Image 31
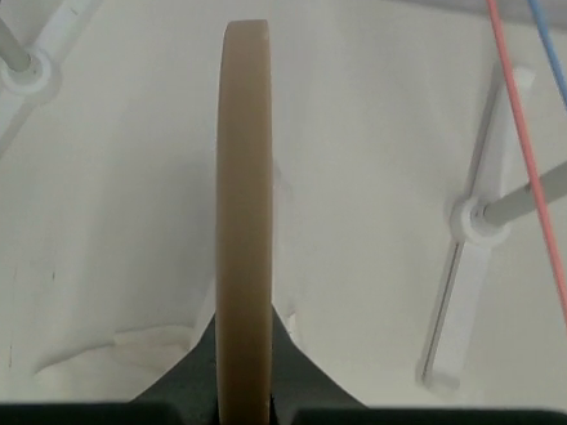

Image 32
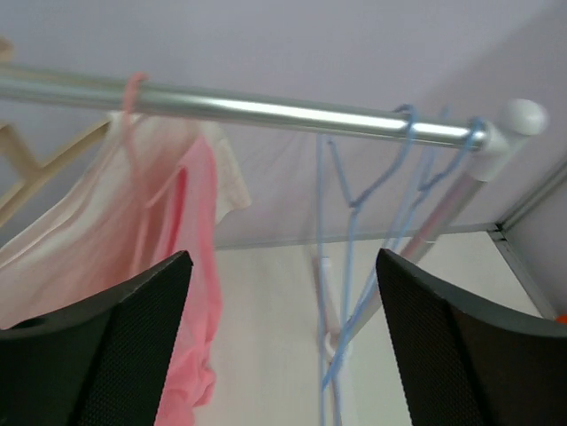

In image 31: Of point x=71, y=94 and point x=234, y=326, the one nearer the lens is point x=234, y=326.
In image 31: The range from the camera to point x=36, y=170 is 0.549 metres.
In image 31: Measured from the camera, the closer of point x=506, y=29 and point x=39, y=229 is point x=39, y=229.
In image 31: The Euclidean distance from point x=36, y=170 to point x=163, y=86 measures 0.171 metres.
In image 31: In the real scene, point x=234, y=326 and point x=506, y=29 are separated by 0.667 metres, point to point.
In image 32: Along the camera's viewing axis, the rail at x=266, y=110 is 0.209 metres out.
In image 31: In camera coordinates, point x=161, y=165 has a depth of 0.561 metres.
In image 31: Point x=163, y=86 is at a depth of 0.584 metres.
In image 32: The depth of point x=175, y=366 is 0.523 metres.
